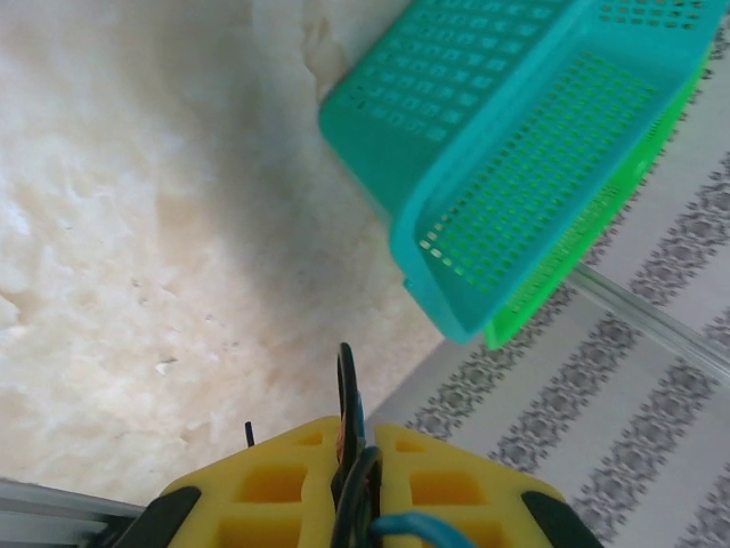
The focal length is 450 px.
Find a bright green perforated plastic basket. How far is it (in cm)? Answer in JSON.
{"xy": [594, 219], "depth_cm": 64.7}
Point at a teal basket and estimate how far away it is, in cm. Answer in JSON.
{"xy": [491, 114], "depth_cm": 18.3}
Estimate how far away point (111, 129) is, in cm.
18.5
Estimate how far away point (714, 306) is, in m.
0.72
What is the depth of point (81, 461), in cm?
29.3
